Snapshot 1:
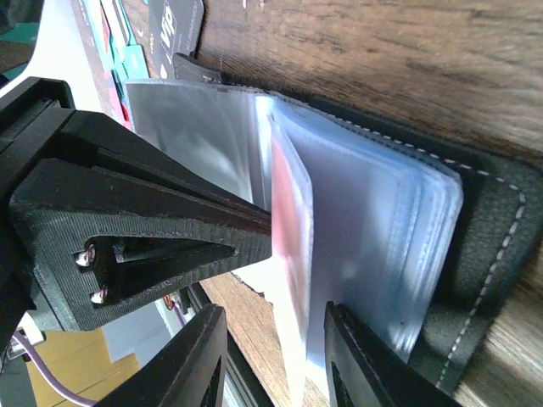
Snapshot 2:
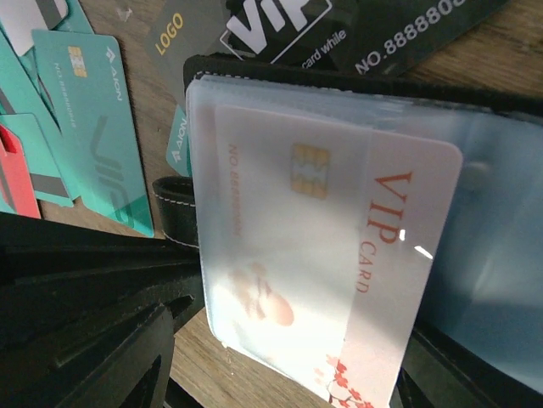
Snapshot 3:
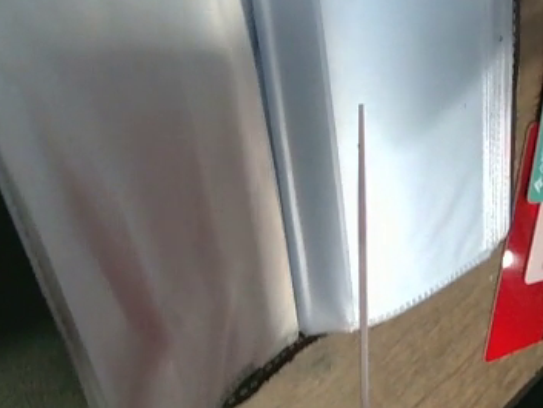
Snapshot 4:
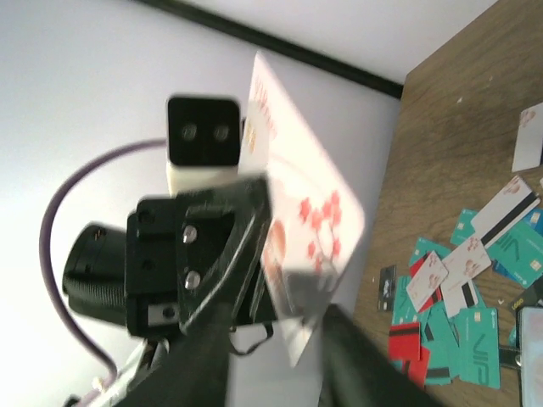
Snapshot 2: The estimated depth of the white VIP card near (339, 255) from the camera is 7.5 centimetres.
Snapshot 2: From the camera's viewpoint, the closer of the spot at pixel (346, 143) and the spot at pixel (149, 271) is the spot at pixel (346, 143).
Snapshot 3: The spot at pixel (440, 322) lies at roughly 18.3 centimetres from the camera.
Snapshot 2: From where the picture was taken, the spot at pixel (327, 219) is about 7.3 centimetres away.
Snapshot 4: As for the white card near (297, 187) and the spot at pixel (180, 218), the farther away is the spot at pixel (180, 218).
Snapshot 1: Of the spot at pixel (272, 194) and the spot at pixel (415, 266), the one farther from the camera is the spot at pixel (272, 194).
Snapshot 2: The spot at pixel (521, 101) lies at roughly 6.0 centimetres from the camera.
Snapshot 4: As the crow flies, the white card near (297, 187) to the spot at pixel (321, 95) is 79.5 centimetres.
